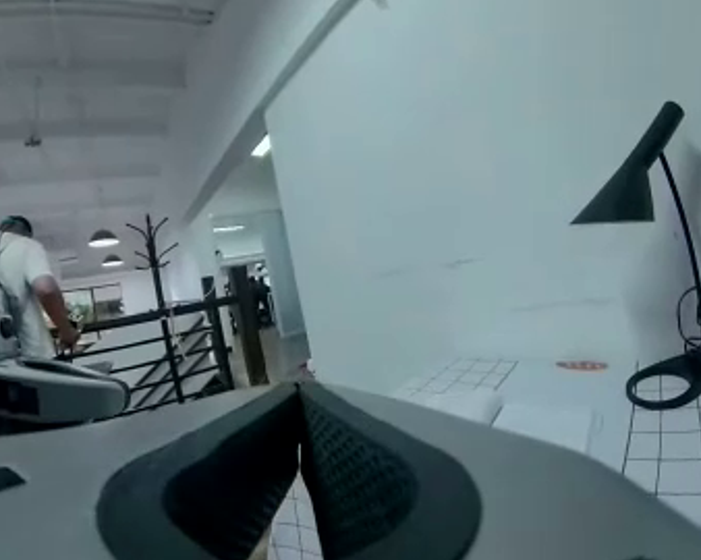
### hey which is further back, the spot at (73,152) or the spot at (513,264)
spot at (73,152)

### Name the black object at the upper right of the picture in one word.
lamp

### What depth would a depth sensor at the camera report for the point @ (546,420) (metres)? Round it. Leave out the unit.
0.54

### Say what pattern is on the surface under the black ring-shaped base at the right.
a black grid on white

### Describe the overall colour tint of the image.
cool, bluish-green

### Any idea how far the spot at (513,264) is from the point @ (546,420) (metres)? Round it. Leave out the unit.
0.42

### For this image, is the spot at (291,519) less than 0.8 meters away from the camera? True or false?
True.

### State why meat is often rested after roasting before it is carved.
so it keeps its juices

